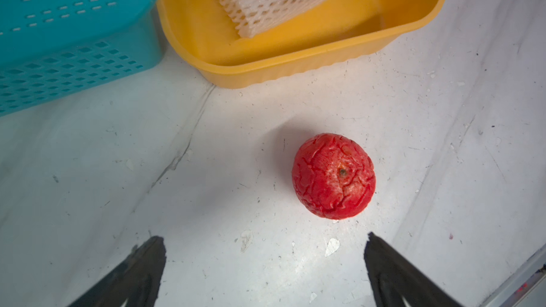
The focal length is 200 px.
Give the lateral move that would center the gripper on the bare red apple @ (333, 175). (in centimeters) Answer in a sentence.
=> Relative to the jaws, the side-to-side position of the bare red apple @ (333, 175) is 4.7 cm right.
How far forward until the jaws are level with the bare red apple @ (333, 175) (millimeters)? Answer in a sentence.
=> The fingertips would draw level with the bare red apple @ (333, 175) after a forward move of 57 mm.
